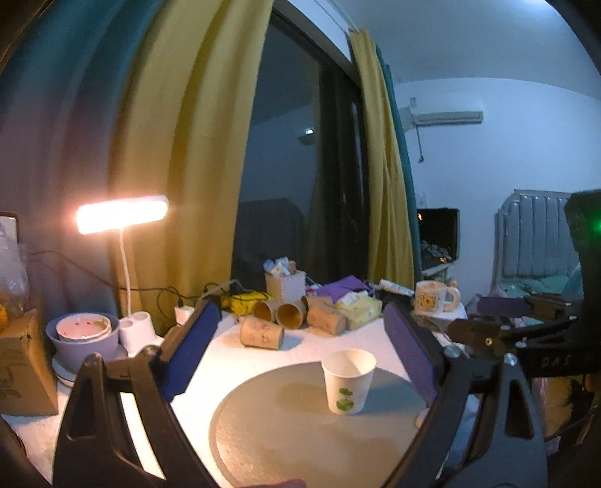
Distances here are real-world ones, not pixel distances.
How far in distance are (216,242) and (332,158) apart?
0.995 meters

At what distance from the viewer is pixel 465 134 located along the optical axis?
1.707m

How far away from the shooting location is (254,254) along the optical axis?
93.5 cm

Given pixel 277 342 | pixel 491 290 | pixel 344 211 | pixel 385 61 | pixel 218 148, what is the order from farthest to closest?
1. pixel 385 61
2. pixel 491 290
3. pixel 344 211
4. pixel 218 148
5. pixel 277 342

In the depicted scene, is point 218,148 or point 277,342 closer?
point 277,342

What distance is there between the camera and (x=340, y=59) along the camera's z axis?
1.216 metres

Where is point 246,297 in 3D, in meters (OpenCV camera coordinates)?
(-0.146, 0.150, 0.621)

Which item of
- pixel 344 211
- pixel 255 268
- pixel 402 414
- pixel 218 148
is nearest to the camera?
pixel 402 414

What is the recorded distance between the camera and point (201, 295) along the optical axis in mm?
534

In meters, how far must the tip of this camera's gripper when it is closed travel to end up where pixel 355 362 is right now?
0.231

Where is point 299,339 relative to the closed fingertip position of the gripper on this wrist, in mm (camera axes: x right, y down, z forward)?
(2, 190, 380)

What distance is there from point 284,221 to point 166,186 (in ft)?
2.176

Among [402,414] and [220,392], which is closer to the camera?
[402,414]

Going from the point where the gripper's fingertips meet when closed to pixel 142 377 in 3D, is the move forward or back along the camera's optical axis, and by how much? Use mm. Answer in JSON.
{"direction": "back", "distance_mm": 76}

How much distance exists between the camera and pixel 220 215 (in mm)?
551

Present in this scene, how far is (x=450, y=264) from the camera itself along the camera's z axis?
1.547 metres

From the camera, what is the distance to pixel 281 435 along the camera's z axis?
21.4cm

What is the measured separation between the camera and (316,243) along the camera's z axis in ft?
4.372

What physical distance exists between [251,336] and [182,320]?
16.6 cm

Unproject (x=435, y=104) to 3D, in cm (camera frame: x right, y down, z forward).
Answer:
(147.5, -150.8, 182.5)

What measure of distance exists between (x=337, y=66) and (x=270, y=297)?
1.606 meters

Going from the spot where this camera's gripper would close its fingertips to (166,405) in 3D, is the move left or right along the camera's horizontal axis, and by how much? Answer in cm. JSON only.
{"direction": "left", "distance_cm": 4.0}

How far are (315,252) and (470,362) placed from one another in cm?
126.9

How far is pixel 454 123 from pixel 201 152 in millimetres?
2493

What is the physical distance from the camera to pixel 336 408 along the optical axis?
0.826ft

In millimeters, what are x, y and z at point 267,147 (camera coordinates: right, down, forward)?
(-146, -438, 977)

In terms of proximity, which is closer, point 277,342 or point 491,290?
point 277,342
